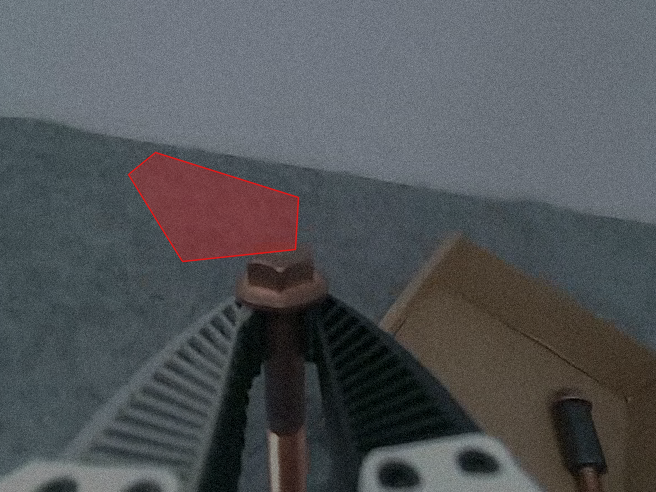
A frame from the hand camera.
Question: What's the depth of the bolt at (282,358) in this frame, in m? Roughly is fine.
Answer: 0.12

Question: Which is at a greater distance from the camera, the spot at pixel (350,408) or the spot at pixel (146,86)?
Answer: spot at pixel (146,86)

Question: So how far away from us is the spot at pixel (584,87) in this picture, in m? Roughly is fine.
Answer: 0.42

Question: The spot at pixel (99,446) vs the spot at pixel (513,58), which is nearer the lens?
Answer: spot at pixel (99,446)

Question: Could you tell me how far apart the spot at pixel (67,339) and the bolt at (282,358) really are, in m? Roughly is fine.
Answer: 0.18

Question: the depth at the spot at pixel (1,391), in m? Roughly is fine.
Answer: 0.22

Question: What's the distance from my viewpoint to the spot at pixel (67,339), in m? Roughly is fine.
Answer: 0.25

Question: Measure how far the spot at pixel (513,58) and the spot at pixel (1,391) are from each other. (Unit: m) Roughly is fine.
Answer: 0.39

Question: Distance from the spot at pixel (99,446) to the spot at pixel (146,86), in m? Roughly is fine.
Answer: 0.34

